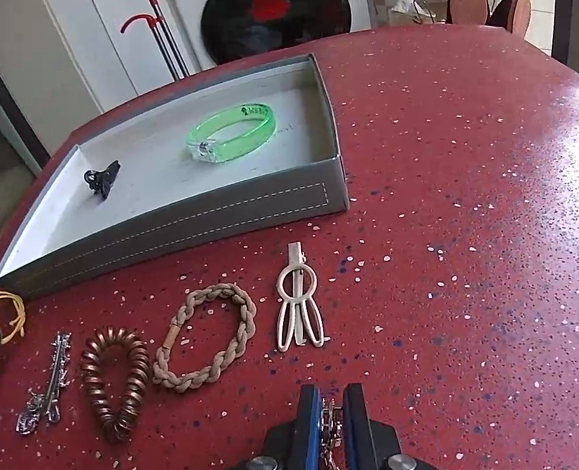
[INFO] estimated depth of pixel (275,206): 0.197 m
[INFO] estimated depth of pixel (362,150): 0.242 m
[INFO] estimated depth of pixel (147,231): 0.204 m
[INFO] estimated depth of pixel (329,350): 0.145 m
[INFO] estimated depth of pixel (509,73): 0.300 m
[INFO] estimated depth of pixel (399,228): 0.182 m
